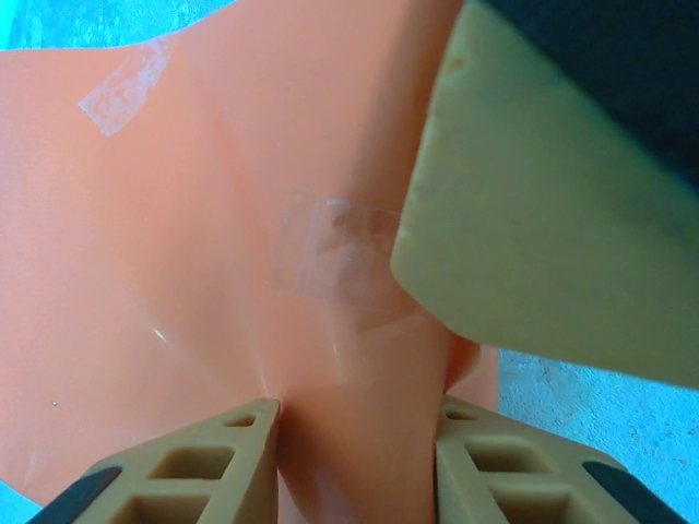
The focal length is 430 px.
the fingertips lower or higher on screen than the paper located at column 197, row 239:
lower
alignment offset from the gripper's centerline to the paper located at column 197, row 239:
1.5 inches left; 1.1 inches up
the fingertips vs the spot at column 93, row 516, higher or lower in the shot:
higher
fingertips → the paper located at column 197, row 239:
2.2 inches
